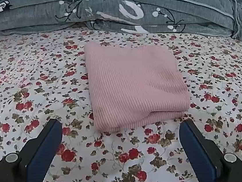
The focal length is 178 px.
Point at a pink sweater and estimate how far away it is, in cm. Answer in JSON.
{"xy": [136, 85], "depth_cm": 33.7}
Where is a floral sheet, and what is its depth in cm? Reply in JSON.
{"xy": [224, 76], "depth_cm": 44.2}
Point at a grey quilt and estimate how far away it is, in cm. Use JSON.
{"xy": [94, 0], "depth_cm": 61.3}
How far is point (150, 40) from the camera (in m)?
0.62
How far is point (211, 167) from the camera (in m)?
0.07
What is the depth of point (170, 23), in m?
0.66
